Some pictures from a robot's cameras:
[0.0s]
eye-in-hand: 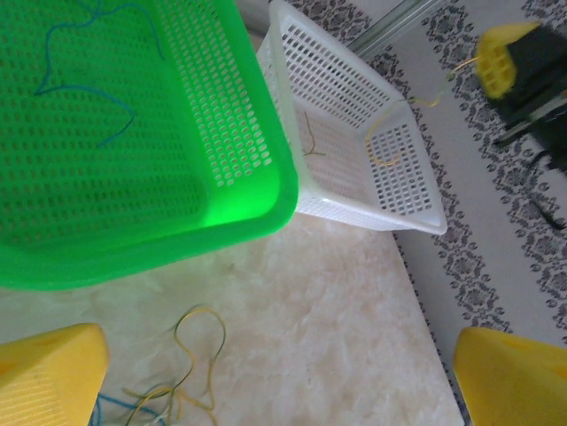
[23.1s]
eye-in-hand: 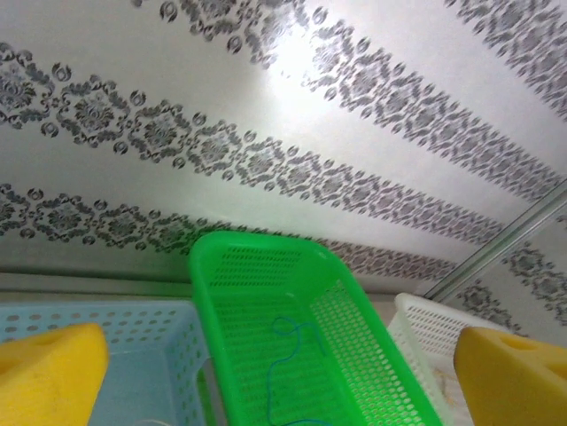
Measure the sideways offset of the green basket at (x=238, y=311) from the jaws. 5.8 cm to the left
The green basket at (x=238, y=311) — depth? 49.4 cm
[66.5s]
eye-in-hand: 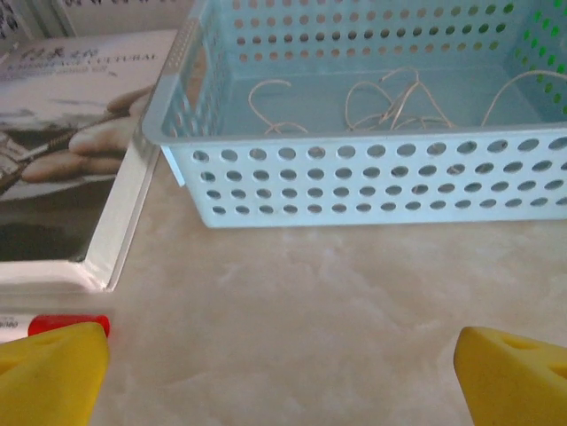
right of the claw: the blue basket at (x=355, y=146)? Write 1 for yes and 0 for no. 1
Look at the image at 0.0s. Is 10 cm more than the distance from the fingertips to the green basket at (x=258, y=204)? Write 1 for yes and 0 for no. 0
